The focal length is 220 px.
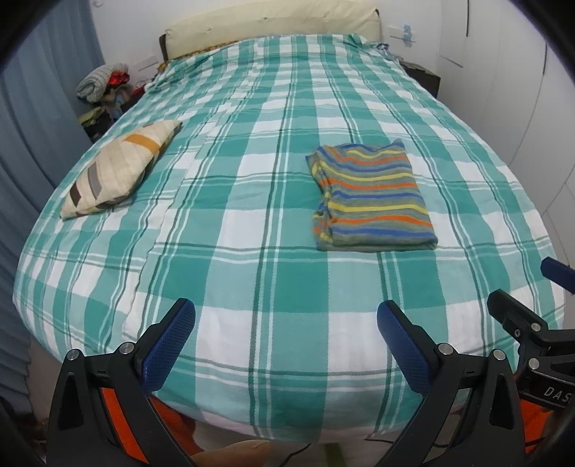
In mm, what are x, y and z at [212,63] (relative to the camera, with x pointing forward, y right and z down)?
(1018, -463, -1110)

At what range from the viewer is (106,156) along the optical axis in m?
0.45

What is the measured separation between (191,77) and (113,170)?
112.0cm

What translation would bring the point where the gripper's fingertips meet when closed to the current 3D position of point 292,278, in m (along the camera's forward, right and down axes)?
(0.154, 0.009, 0.015)

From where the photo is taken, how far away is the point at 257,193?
376 millimetres

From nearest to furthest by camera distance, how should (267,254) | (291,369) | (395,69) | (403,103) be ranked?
(291,369) → (267,254) → (403,103) → (395,69)

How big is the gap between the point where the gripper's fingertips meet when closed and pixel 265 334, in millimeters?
143

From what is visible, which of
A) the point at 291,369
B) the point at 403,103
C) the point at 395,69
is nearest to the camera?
the point at 291,369

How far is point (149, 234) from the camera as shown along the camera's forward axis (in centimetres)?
34.7

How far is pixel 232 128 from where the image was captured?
533 millimetres

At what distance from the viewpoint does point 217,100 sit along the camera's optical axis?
0.71 metres

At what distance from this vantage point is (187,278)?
29.6 cm

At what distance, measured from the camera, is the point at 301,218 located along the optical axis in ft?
1.10

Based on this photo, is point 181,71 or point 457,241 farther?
point 181,71

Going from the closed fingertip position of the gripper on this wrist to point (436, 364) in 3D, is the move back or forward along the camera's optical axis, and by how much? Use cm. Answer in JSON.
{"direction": "back", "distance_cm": 7.0}

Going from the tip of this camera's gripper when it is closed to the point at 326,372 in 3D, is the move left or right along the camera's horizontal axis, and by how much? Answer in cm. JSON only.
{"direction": "right", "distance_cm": 4.6}

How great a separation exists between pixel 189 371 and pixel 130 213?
0.34 meters

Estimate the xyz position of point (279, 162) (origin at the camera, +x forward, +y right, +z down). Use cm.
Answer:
(41.7, -1.2, -15.1)

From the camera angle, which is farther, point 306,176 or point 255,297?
point 306,176

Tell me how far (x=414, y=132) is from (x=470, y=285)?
41.7 cm

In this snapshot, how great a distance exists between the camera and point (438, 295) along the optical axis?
24.3 centimetres

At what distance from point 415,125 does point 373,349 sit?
0.58 m

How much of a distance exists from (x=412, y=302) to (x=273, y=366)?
189mm

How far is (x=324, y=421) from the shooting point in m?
0.19

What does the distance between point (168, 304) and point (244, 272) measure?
12.3cm

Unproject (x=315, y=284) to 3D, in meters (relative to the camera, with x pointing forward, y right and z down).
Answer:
(0.276, 0.038, 0.057)

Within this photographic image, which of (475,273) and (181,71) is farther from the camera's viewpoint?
(181,71)
